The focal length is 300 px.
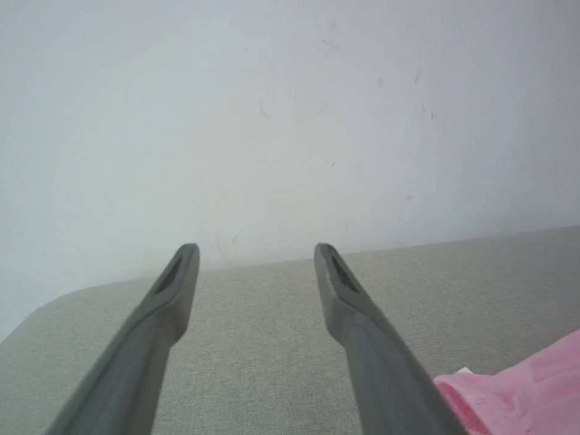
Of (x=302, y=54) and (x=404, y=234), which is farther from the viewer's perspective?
(x=404, y=234)

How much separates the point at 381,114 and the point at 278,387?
1.524ft

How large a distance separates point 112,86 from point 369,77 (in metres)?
0.428

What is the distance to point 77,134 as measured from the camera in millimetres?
485

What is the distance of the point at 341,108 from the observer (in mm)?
527

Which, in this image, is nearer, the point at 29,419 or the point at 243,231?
the point at 29,419

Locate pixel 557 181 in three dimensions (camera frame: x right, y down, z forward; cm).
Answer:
(55.3, -7.5, 64.3)

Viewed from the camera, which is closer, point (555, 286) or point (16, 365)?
point (16, 365)

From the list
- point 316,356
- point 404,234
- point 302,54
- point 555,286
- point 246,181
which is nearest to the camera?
point 316,356

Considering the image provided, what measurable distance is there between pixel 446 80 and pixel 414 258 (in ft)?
1.049

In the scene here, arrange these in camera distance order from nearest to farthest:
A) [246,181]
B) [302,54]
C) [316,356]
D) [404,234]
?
[316,356] < [302,54] < [246,181] < [404,234]

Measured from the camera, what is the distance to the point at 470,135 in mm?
577

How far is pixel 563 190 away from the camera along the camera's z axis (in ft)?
2.144

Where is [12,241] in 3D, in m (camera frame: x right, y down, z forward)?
(-0.551, 0.050, 0.547)

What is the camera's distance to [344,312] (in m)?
0.078

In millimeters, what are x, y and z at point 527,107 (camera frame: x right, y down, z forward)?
(438, -204, 568)

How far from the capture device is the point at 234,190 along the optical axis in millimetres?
563

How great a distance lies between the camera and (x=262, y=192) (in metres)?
0.573

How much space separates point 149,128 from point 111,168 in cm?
10.4

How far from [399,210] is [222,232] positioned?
0.359m

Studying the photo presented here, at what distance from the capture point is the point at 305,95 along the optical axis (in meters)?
0.511

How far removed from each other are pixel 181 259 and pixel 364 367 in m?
0.060

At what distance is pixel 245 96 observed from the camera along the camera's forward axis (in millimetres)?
499
